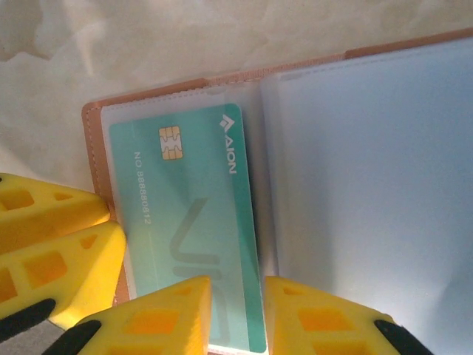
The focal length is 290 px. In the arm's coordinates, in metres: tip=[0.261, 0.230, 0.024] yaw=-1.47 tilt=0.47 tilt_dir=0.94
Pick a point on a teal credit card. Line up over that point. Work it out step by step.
Teal credit card: pixel (182, 181)
Going straight down, the gripper lands at: (245, 281)
Offset right in the image ≈ -0.022 m
Offset up in the image ≈ 0.033 m
Image right, in the arm's axes = (cos(yaw), sin(yaw)) = (cos(-1.47), sin(-1.47)) = (0.101, -0.995)
Image up, in the arm's axes = (-sin(yaw), cos(yaw)) = (0.995, 0.101)
Move = offset right × image right + offset up × image up = -0.022 × (0.101, -0.995) + 0.033 × (0.995, 0.101) = (0.031, 0.025) m
Target = tip + move = (0.261, 0.230) + (0.031, 0.025) = (0.292, 0.255) m
Length of the move = √(0.031² + 0.025²) = 0.040 m
Lined up before moving (within 0.02 m)? 0.040 ≥ 0.02, so no
